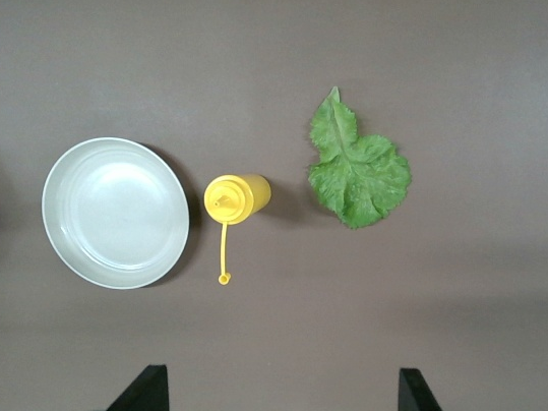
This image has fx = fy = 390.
The distance from the camera to the leaf near x=361, y=180 comes out to 0.491 m.
The breadth of the plate is about 0.197 m.
